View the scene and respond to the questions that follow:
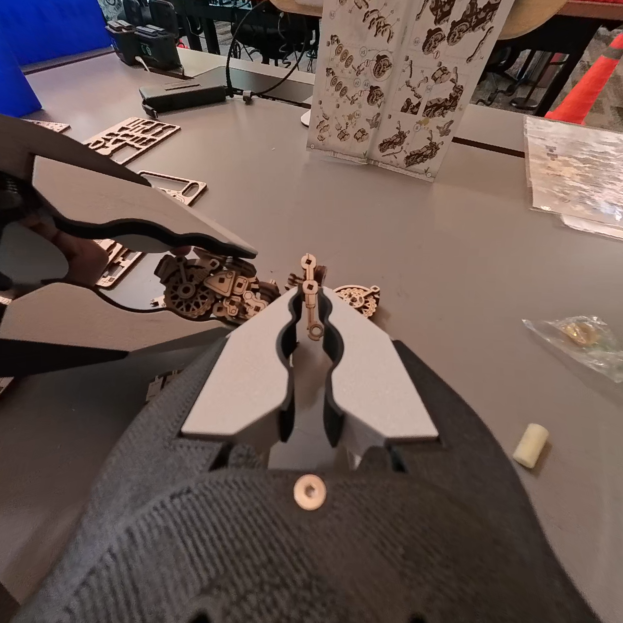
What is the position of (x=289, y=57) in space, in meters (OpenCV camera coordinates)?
(-0.149, -1.732, 1.780)

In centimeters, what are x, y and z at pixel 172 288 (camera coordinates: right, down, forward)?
(-8.8, -1.4, 16.5)

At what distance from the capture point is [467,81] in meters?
0.268

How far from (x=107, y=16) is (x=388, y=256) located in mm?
3480

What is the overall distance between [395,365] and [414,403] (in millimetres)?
14

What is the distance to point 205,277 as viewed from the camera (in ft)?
0.529

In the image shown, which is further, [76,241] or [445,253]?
[445,253]

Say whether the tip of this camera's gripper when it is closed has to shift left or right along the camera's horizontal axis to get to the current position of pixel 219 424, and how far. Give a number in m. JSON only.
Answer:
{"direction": "left", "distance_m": 0.023}

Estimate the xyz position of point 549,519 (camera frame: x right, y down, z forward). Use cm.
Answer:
(12.6, 11.0, 13.9)

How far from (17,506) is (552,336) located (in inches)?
14.05

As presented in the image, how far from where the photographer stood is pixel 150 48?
0.524m

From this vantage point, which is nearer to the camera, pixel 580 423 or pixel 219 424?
pixel 219 424

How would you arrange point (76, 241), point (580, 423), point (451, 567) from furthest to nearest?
1. point (580, 423)
2. point (76, 241)
3. point (451, 567)

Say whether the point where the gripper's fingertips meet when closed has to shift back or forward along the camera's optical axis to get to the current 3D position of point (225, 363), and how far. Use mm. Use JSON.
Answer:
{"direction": "back", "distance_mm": 69}

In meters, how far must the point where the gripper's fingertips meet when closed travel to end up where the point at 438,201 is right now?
0.239

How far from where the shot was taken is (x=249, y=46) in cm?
165.1

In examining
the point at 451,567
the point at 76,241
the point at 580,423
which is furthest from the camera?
the point at 580,423

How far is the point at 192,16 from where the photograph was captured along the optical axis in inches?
62.67

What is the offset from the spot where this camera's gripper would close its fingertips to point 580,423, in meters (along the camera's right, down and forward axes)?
(0.171, 0.086, 0.014)

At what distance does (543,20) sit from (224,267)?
0.371 m

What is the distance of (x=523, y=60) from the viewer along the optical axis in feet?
9.630

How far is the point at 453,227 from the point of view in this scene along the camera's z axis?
10.91 inches

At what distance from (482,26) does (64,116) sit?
0.577 metres

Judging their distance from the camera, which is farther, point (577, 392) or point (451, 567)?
point (577, 392)

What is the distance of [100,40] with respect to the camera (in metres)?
0.630

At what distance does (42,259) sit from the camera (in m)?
0.123

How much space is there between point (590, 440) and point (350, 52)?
15.89 inches
